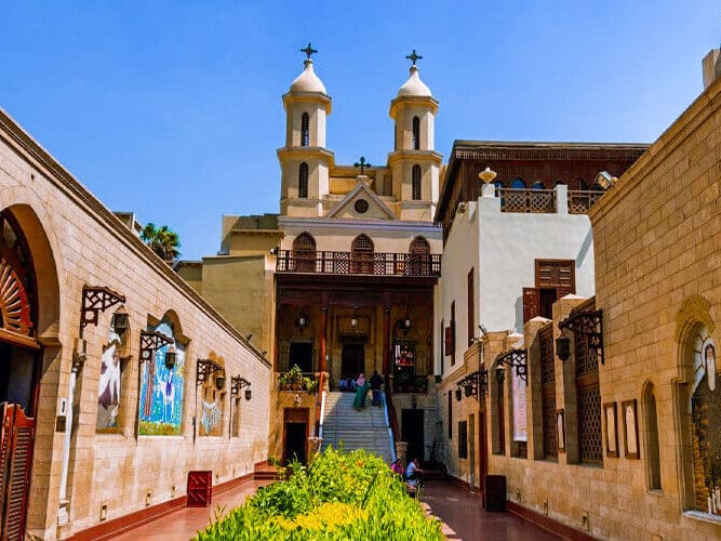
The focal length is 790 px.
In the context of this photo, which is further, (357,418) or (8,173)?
(357,418)

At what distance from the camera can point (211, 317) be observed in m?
17.6

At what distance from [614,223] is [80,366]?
7054 millimetres

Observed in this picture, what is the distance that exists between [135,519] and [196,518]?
1.65 m

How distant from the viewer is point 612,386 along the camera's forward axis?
10.3 meters

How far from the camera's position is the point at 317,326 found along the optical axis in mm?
33473

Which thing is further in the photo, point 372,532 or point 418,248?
point 418,248

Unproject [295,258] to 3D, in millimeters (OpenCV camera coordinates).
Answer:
(-2591, -497, 31521)

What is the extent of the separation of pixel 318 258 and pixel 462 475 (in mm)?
13159

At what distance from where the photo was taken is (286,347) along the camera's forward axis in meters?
33.4

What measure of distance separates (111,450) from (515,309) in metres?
11.9

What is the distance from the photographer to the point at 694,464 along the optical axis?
815 centimetres

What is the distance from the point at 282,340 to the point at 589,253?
16188mm

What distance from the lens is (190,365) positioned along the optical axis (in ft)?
51.6

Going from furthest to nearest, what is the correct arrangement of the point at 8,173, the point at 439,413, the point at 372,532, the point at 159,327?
the point at 439,413, the point at 159,327, the point at 8,173, the point at 372,532

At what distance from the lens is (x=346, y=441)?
25.3 meters

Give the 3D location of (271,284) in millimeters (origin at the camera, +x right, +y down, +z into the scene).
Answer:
(-3412, 520, 30366)

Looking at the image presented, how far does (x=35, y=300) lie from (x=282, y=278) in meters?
22.0

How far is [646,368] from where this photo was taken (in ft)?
29.8

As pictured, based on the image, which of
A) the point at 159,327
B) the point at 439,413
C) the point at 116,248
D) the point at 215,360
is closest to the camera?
the point at 116,248

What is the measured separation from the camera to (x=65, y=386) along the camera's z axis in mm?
9155

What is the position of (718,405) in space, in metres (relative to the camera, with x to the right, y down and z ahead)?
(3.44, 1.29, 7.58)

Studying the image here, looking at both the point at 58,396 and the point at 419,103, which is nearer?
the point at 58,396
